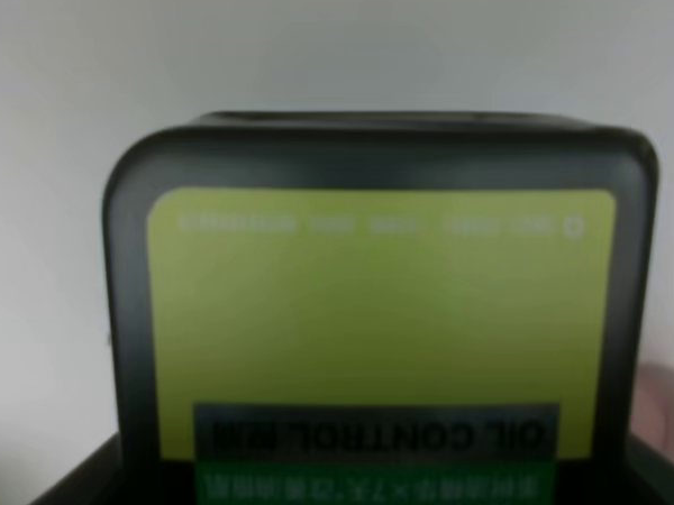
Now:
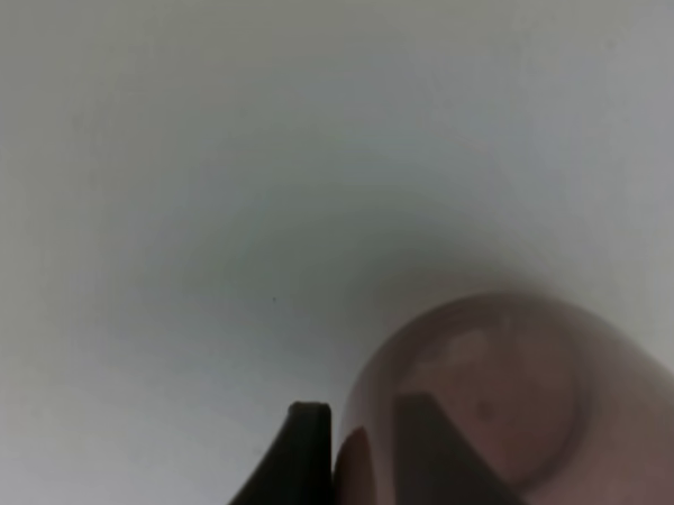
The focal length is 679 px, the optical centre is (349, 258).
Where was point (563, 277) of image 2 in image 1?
[673, 346]
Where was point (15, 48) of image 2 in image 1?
[406, 94]
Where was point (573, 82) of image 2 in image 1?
out of view
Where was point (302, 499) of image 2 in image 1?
on the gripper
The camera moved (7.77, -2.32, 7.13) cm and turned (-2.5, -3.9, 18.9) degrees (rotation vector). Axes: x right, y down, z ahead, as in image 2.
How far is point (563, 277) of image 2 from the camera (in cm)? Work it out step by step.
In image 1: (673, 346)
Lens distortion: small
Without the rotation = (673, 346) rotated by (2.5, 3.9, -18.9) degrees = (737, 198)
Shift in x = 737 - 563 = 174 px
Pixels from centre = 737 - 349 = 388 px
Depth = (focal length * move right - pixels from centre * move ahead) / shift = (679 * 7.77 - 388 * 7.13) / 174 = (5275.83 - 2766.44) / 174 = 2509.39 / 174 = 14.4 cm
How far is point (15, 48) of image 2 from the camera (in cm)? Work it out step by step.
In image 1: (406, 94)
Lens distortion: small
Without the rotation = (406, 94) rotated by (2.5, 3.9, -18.9) degrees = (391, 44)
Shift in x = 391 - 15 = 376 px
Pixels from centre = 391 - 349 = 42 px
Depth = (focal length * move right - pixels from centre * move ahead) / shift = (679 * 7.77 - 42 * 7.13) / 376 = (5275.83 - 299.46) / 376 = 4976.37 / 376 = 13.2 cm
